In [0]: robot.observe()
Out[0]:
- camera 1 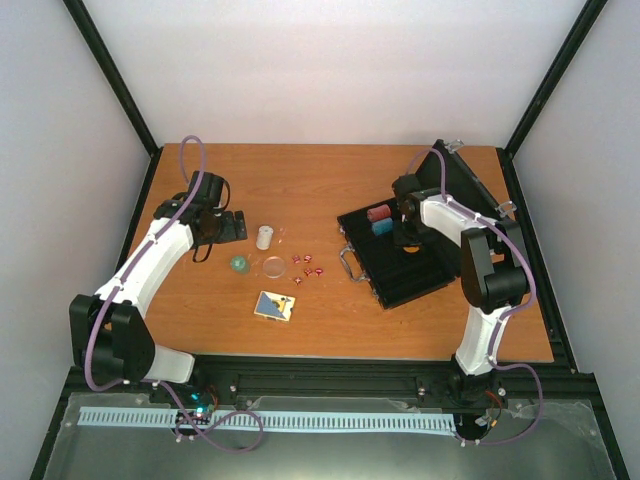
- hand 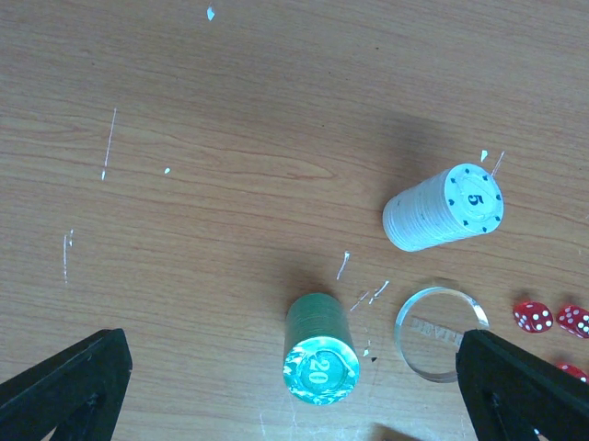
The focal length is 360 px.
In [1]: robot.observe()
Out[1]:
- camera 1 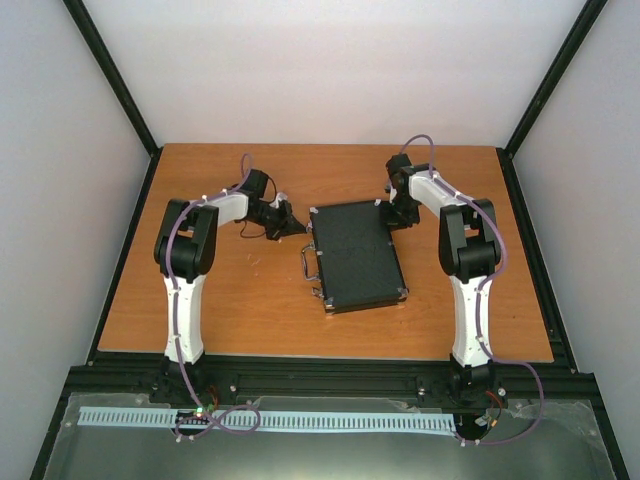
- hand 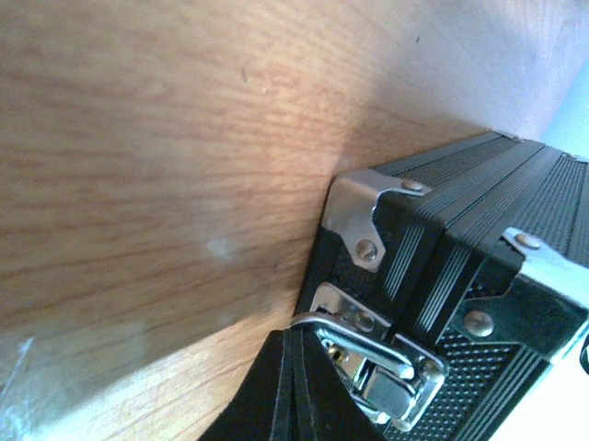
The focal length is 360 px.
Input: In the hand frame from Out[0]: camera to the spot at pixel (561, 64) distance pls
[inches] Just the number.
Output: 9.8
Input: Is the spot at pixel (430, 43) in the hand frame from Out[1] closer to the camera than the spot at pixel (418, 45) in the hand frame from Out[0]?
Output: yes
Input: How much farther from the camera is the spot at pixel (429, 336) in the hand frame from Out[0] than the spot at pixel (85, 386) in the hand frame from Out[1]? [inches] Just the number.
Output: 6.8
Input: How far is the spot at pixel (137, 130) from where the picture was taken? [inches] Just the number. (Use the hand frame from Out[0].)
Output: 9.0
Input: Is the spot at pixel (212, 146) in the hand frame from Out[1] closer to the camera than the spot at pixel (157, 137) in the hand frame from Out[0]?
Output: yes
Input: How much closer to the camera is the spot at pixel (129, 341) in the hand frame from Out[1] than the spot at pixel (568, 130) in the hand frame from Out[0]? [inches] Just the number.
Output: 7.1
